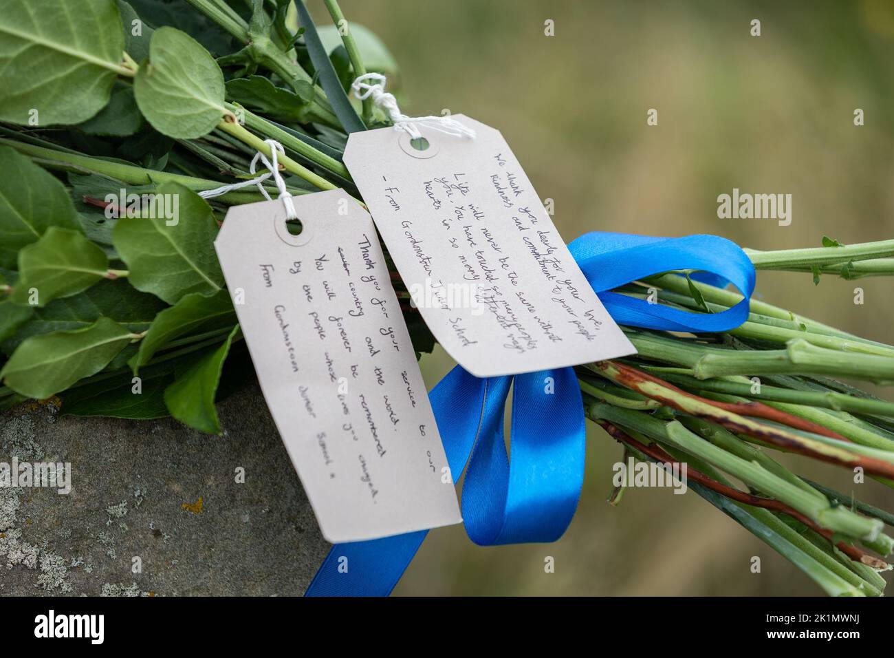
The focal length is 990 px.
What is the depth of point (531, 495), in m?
0.325
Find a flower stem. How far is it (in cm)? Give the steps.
Pixel: (280, 157)
Endpoints: (220, 122), (333, 189)
Span in pixels = sqrt((333 - 220)^2 + (189 - 122)^2) = 131 px
True span: about 4.4 cm
Distance from the camera = focal length * true span / span in pixels = 990 * 4.4 / 131 = 33.3 cm
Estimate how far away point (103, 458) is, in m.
0.335
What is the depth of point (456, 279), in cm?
32.9
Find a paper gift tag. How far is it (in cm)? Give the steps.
Pixel: (338, 365)
Endpoints: (274, 201), (399, 531)
Span in pixels = sqrt((399 - 274)^2 + (531 - 201)^2) = 353 px
True span: about 11.1 cm
Distance from the camera = focal length * true span / span in pixels = 990 * 11.1 / 353 = 31.1 cm
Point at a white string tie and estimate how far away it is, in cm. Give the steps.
Pixel: (401, 118)
Endpoints: (351, 84), (473, 139)
Span in pixels = sqrt((473 - 351)^2 + (139 - 84)^2) = 134 px
True span: about 4.9 cm
Distance from the camera = focal length * true span / span in pixels = 990 * 4.9 / 134 = 36.2 cm
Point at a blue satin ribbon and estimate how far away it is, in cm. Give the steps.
Pixel: (538, 414)
Endpoints: (363, 594), (714, 235)
Span in pixels = sqrt((714 - 363)^2 + (594 - 235)^2) = 502 px
True span: about 17.2 cm
Distance from the camera = focal length * true span / span in pixels = 990 * 17.2 / 502 = 33.9 cm
